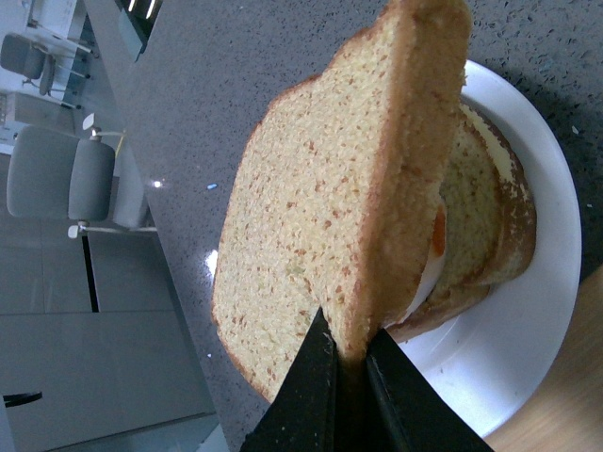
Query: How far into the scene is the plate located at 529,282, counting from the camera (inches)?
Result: ~5.4 inches.
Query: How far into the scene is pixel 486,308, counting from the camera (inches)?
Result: ~6.1 inches.
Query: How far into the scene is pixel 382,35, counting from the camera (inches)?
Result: ~3.5 inches.
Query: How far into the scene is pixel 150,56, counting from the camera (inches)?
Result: ~23.0 inches.
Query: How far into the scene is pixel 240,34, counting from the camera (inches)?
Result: ~14.7 inches.
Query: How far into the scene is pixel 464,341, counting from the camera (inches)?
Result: ~6.3 inches.
